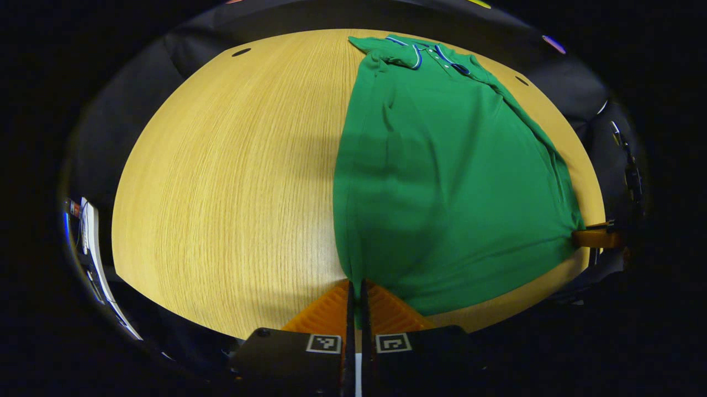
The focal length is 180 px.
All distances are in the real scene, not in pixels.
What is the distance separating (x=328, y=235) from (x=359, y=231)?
0.03 m

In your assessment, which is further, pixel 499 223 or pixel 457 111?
pixel 457 111

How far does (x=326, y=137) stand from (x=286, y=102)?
3.35 inches

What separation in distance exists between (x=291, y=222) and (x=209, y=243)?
10.0cm

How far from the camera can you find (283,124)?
16.4 cm

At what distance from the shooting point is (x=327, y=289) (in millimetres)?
128

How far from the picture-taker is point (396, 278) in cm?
12.8

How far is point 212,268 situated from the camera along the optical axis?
0.12 m

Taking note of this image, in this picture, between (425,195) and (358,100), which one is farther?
(358,100)

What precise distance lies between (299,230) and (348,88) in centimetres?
19.9

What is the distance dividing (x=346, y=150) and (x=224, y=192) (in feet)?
0.43

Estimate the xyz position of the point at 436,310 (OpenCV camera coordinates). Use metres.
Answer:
(0.076, 0.114, 0.117)

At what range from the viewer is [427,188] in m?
0.15

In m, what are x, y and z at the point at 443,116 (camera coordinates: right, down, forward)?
(0.110, -0.117, 0.171)

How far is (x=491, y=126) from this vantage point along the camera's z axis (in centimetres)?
16.8

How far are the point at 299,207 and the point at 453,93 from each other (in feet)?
0.91

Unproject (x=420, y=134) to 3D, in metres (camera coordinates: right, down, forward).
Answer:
(0.071, -0.078, 0.163)

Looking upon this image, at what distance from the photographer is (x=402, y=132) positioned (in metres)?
0.16

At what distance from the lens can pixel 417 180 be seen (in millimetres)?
148

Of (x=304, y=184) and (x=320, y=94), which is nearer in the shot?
(x=304, y=184)

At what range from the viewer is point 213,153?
15.3 centimetres
